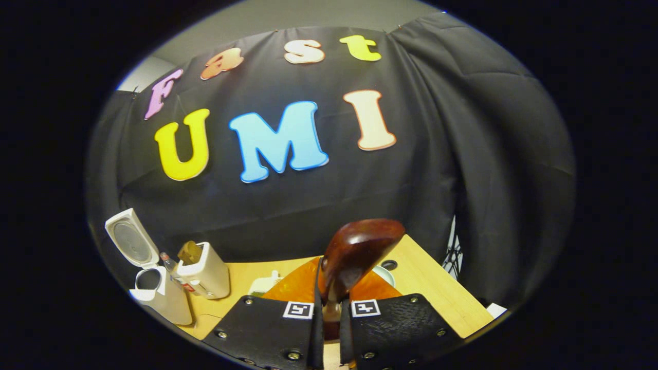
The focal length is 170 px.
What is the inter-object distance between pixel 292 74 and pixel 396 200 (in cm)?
76.1

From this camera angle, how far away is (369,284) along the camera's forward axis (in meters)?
0.090

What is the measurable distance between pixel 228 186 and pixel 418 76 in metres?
1.062

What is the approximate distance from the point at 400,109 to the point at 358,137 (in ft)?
0.879

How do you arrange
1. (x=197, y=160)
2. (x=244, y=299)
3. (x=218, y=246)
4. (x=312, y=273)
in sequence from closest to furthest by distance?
1. (x=244, y=299)
2. (x=312, y=273)
3. (x=197, y=160)
4. (x=218, y=246)

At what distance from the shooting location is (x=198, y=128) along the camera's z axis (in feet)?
1.528

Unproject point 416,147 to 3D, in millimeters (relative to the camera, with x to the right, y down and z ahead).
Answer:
(365, -200, 630)

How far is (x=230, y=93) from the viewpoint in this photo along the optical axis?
483 millimetres

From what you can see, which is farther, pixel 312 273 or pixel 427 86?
pixel 427 86

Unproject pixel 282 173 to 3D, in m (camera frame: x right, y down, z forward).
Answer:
(-0.183, -0.063, 0.603)

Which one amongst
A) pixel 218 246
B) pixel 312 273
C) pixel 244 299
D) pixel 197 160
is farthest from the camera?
pixel 218 246

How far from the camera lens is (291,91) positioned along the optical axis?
550 millimetres

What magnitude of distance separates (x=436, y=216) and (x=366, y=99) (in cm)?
66.0

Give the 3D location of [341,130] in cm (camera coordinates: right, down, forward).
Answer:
(3.9, -26.1, 61.7)

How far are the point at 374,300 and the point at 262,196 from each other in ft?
1.989

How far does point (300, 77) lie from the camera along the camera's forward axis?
0.546 metres

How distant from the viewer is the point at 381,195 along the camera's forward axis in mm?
655

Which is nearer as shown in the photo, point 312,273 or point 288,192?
point 312,273

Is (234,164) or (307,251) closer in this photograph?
(234,164)

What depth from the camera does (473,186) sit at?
1.608ft

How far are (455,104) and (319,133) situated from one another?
2.054 ft

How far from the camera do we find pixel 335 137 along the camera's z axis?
619 millimetres

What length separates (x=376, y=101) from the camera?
0.611 metres
